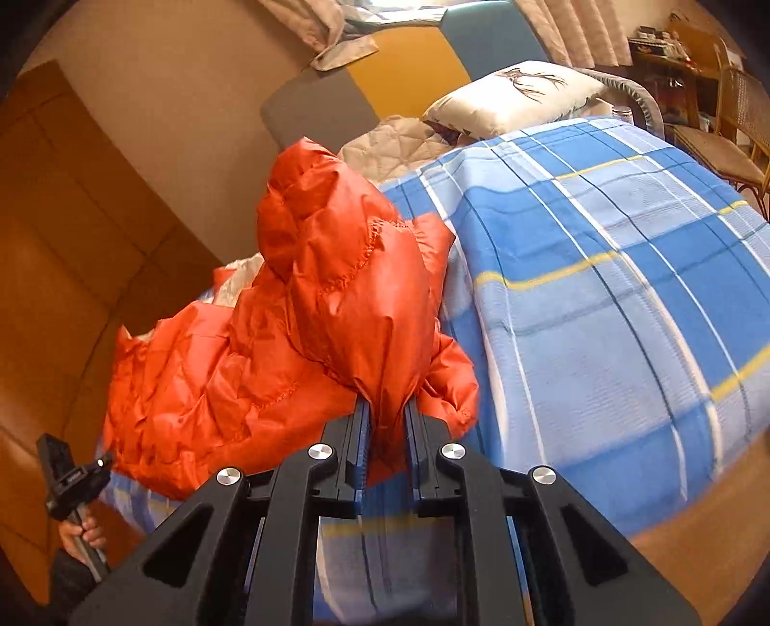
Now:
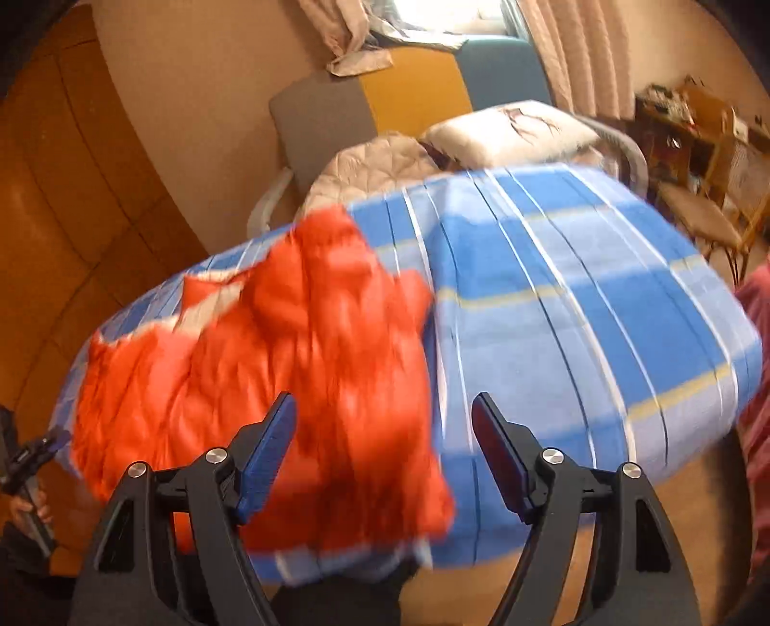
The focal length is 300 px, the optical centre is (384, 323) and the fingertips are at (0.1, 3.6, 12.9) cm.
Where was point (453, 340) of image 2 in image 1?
[506, 330]
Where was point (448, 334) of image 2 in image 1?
[498, 324]
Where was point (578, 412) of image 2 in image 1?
[661, 404]
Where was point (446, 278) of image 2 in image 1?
[485, 259]
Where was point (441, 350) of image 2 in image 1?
[494, 346]
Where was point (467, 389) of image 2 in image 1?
[531, 392]
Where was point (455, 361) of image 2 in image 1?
[512, 356]
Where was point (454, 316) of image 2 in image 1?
[503, 302]
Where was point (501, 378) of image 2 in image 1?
[570, 372]
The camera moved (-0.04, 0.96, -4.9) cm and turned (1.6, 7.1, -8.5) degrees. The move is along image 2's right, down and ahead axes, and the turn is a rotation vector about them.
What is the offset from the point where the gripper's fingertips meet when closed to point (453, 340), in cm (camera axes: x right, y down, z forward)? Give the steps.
Same point in image 1: (506, 330)
Lens distortion: too large to triangulate
Estimated depth ≈ 27.0 cm
Right of the camera = (x - centre x) · depth / focal length = (453 - 384) · 27.0 / 300 = 6.2 cm
Down from the camera = (y - centre y) · depth / focal length = (340 - 323) · 27.0 / 300 = 1.5 cm
Offset = (right, down, depth) - fingertips = (6.2, 1.5, 27.0) - (0.1, 3.6, 12.9) = (6.1, -2.1, 14.1) cm
Would closing now pinch that exact spot? no
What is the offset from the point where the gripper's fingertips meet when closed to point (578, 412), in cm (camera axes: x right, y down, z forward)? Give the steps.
Same point in image 1: (661, 404)
Lens distortion: too large to triangulate
Estimated depth ≈ 19.7 cm
Right of the camera ≈ 15.7 cm
Down from the camera ≈ 7.3 cm
Offset = (right, down, depth) - fingertips = (15.7, 7.3, 19.7) - (0.1, 3.6, 12.9) = (15.6, 3.7, 6.8) cm
Would closing now pinch that exact spot? no
